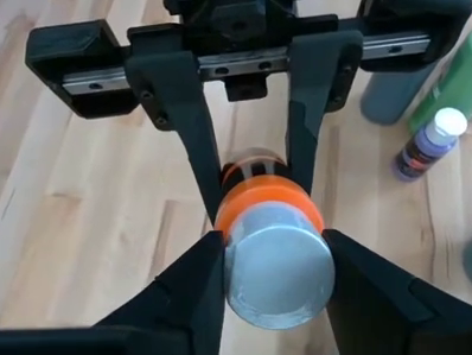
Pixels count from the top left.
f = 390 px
Tell me if the small purple bottle would slide into a 0.01 m opening without touching the sides. True or false? Answer: False
How far does the small purple bottle lie from the point of view of this shot? Answer: 0.336 m
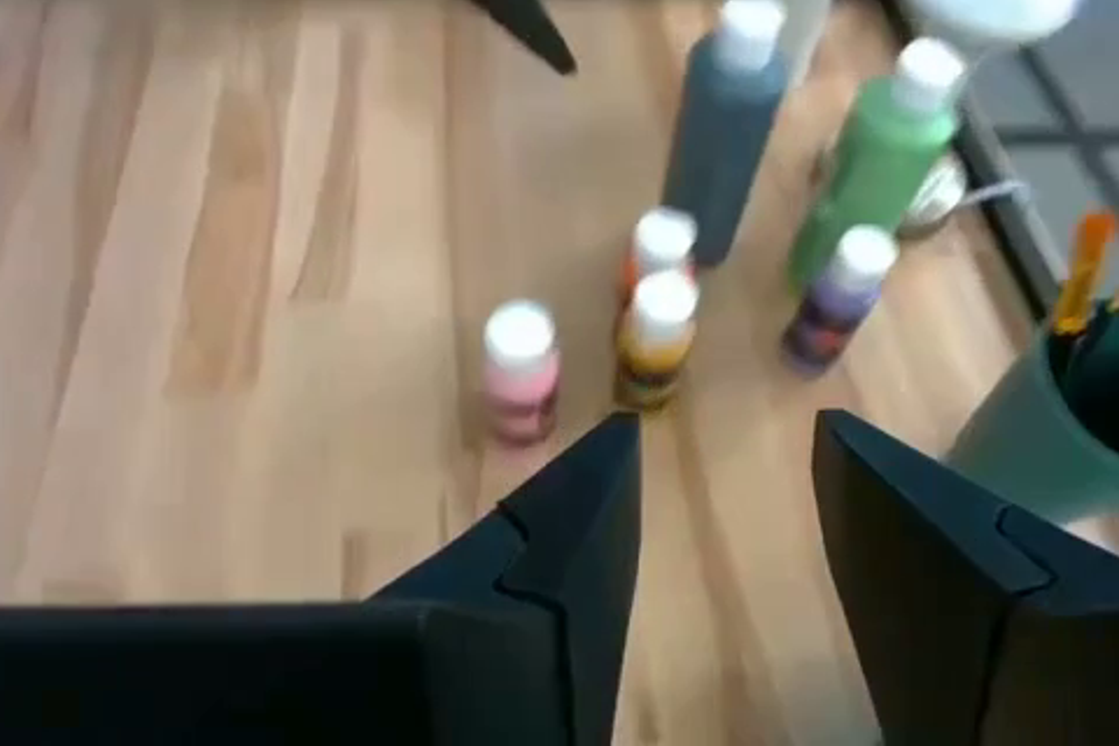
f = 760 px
How far does the cap located at (751, 19) lie from the point of view of this shot? Answer: 0.338 m
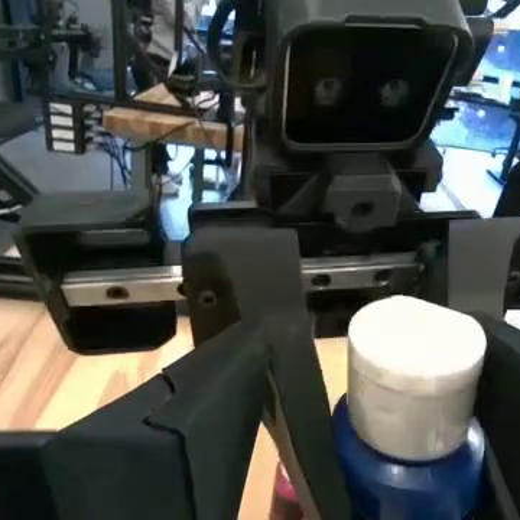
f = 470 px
How far does the white cap lie from the point of view of this shot? Answer: 0.086 m
